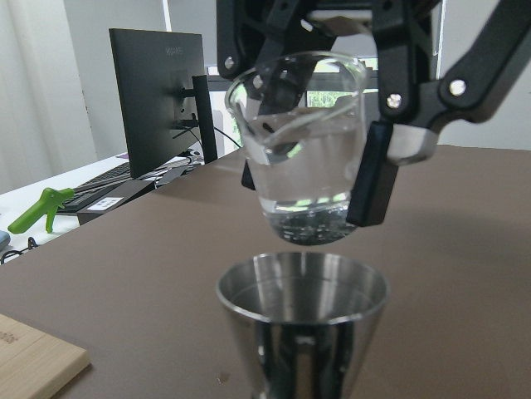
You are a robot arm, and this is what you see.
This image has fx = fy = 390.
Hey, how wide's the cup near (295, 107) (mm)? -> 46 mm
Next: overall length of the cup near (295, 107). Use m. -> 0.074 m
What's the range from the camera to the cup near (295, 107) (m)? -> 0.144 m
